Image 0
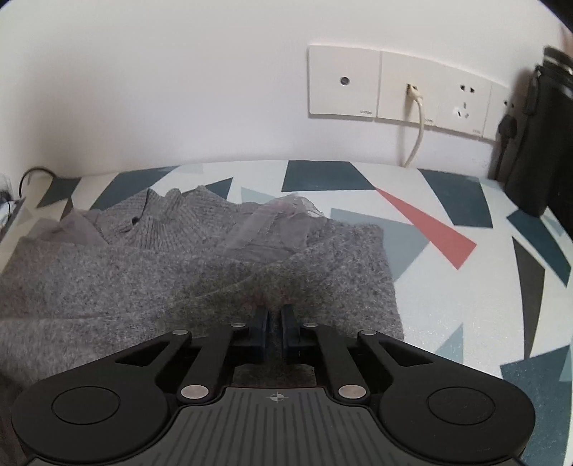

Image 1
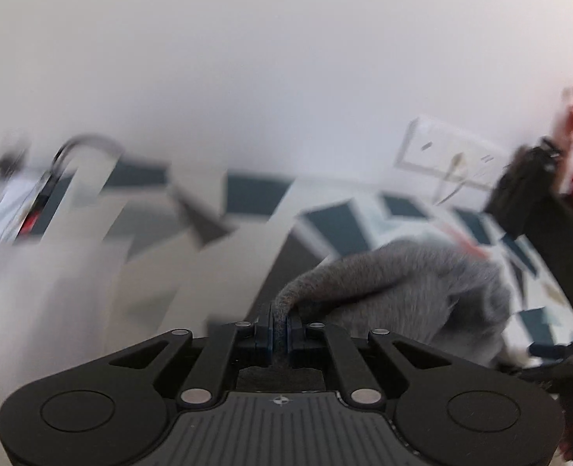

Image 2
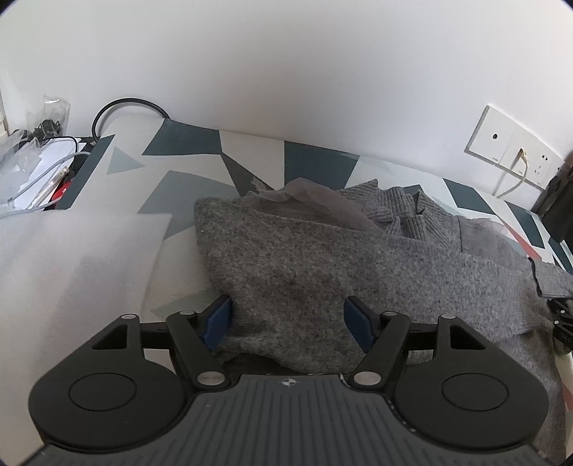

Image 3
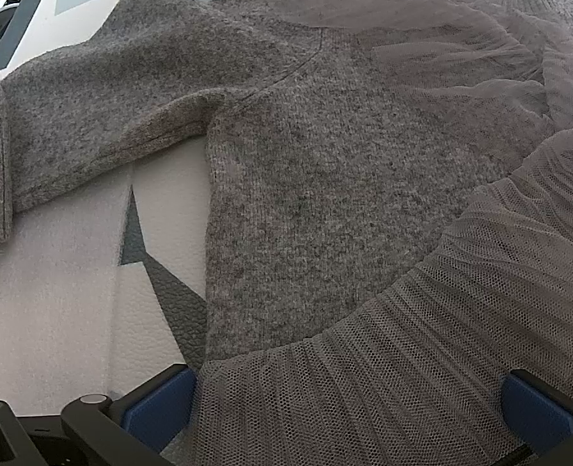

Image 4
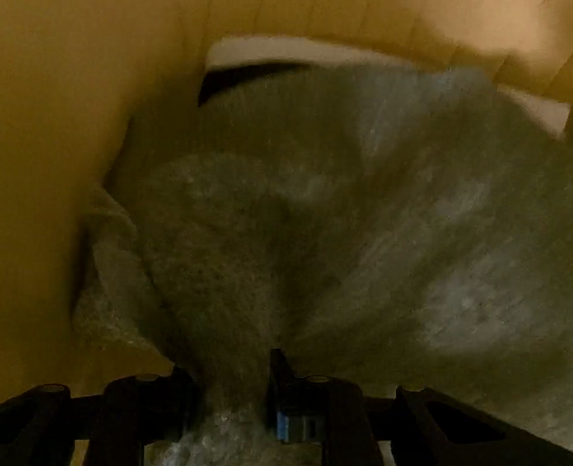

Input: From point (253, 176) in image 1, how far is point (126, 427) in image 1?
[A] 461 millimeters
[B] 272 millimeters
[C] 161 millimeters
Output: [A] 461 millimeters
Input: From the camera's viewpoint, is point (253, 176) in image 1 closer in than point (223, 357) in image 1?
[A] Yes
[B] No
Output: [B] No
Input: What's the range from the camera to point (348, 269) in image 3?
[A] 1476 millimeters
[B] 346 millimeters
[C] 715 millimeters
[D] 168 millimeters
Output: [D] 168 millimeters
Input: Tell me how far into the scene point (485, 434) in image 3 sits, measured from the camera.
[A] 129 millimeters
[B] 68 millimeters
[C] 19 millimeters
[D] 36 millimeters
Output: [A] 129 millimeters
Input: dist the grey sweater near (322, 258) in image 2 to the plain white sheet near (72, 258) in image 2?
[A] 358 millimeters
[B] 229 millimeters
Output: [B] 229 millimeters
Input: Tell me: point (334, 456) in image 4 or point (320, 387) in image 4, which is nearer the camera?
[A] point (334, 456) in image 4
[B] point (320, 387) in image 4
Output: [A] point (334, 456) in image 4
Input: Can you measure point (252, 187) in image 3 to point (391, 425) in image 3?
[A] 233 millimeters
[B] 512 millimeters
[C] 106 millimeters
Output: [C] 106 millimeters
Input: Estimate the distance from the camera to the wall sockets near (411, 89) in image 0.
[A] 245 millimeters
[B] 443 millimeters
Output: [A] 245 millimeters
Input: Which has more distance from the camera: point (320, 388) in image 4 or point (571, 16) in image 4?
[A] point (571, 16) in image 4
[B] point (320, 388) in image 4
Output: [A] point (571, 16) in image 4
